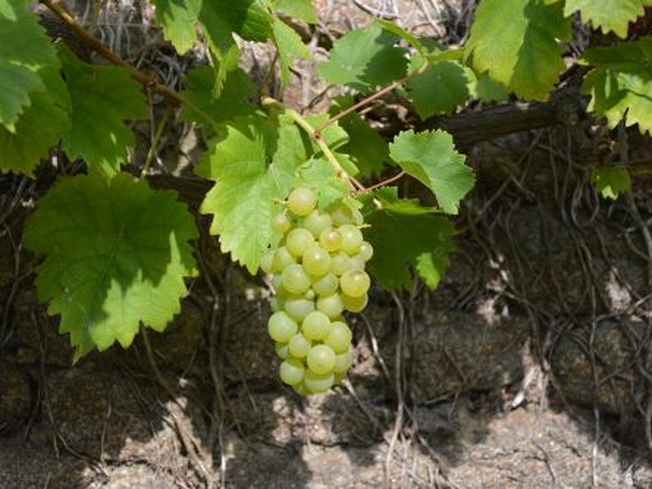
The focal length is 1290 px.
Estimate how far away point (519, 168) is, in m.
1.174
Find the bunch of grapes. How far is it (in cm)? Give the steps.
Position in the image: (316, 290)
Endpoints: (312, 392), (316, 194)
Size in the image = sqrt((316 - 312)^2 + (392 - 194)^2) = 198 px
Physical size ≈ 13.1 cm
Distance from the camera = focal length * physical size / size in the image = 1290 * 13.1 / 198 = 85.3 cm
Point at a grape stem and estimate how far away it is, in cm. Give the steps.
Position in the image: (316, 140)
Endpoints: (270, 97), (363, 190)
Size in the image = sqrt((363 - 270)^2 + (190 - 97)^2) = 132 px
Physical size ≈ 10.1 cm
Distance from the camera = focal length * physical size / size in the image = 1290 * 10.1 / 132 = 98.7 cm
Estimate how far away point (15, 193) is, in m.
1.039
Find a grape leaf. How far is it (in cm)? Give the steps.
Position in the image: (110, 257)
Endpoints: (103, 178), (121, 344)
Size in the image = sqrt((121 - 103)^2 + (344 - 178)^2) = 167 px
Physical size ≈ 12.2 cm
Distance from the camera = focal length * physical size / size in the image = 1290 * 12.2 / 167 = 94.2 cm
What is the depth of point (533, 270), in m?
1.175
